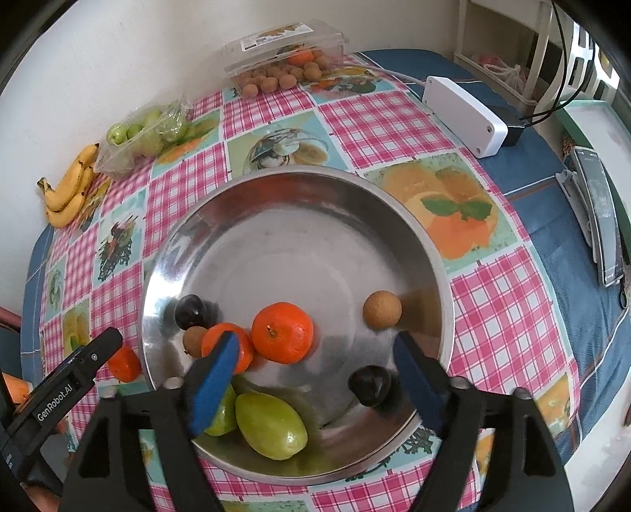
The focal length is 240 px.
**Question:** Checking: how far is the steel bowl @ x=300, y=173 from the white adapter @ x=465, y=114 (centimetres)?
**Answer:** 19.5 cm

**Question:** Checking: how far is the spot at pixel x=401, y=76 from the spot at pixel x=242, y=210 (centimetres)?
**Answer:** 28.8 cm

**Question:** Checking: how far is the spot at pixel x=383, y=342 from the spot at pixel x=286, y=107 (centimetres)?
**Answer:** 29.2 cm

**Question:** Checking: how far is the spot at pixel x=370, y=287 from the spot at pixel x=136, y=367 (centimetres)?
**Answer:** 22.2 cm

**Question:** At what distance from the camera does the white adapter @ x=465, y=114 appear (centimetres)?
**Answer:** 17.9 cm

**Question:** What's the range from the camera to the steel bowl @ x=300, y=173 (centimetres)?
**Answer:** 17.9 cm

